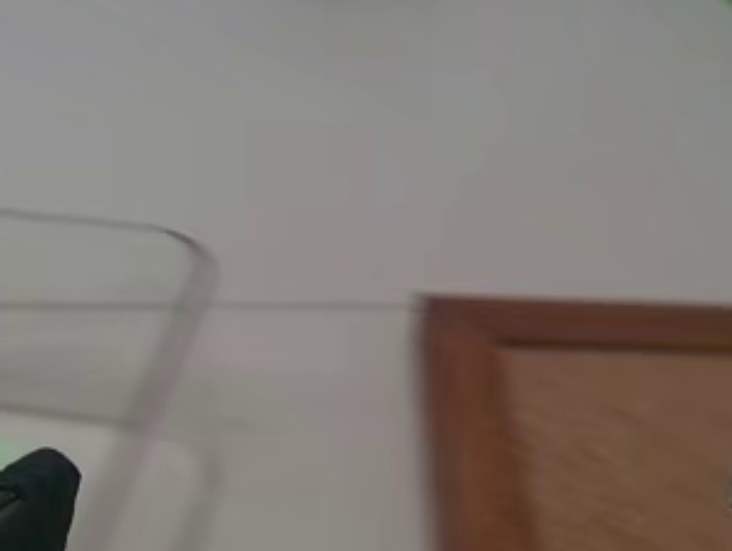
The spot at <683, 333> has a depth from the camera of 0.249 meters.
The distance from the spot at <410, 323> to the spot at <683, 333> is 0.070 meters.
In camera coordinates, the spot at <549, 385> has a depth of 0.232 meters.
